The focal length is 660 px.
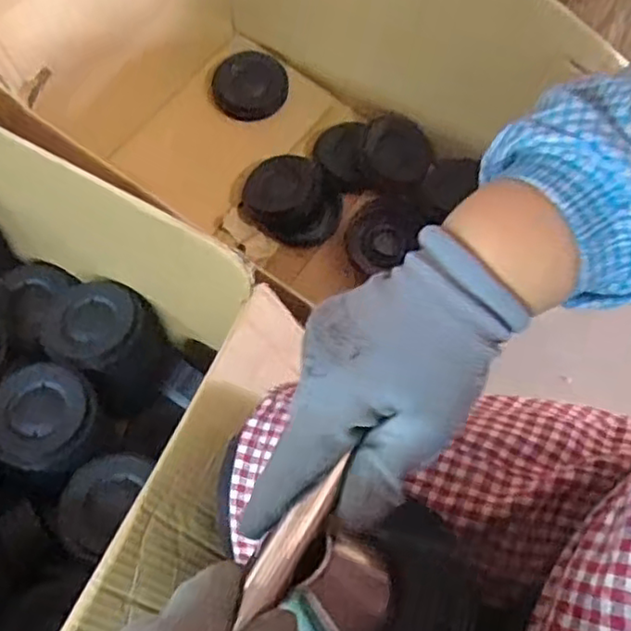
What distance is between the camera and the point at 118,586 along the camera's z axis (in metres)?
0.489

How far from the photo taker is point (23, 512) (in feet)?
2.313

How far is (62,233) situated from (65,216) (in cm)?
4.6

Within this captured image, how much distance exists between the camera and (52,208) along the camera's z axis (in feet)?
2.534

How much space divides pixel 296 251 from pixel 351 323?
0.742 metres

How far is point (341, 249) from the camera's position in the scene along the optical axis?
38.90 inches

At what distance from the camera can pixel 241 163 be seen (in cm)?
110.6

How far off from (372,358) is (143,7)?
2.945 ft

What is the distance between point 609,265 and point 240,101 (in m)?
0.892

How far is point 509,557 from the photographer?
389 mm

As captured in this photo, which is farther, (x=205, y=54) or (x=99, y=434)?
(x=205, y=54)

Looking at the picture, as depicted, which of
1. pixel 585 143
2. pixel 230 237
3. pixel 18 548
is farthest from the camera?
pixel 230 237

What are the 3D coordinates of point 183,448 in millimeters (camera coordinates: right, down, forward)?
(-107, 107, 531)

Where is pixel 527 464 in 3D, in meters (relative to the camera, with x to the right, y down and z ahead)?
(0.131, 0.092, 0.412)

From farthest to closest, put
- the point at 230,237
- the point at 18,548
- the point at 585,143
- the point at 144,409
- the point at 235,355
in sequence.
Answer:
the point at 230,237 > the point at 144,409 > the point at 18,548 > the point at 235,355 > the point at 585,143

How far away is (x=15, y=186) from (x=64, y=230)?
0.074 m

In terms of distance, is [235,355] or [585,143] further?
[235,355]

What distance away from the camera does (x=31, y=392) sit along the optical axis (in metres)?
0.742

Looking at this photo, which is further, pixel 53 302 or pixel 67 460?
pixel 53 302

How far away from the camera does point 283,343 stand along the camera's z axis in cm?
61.6

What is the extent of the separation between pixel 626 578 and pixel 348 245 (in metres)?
0.765

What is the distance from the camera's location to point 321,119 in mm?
1156

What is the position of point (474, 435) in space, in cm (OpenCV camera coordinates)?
(10.0, 7.6, 42.0)
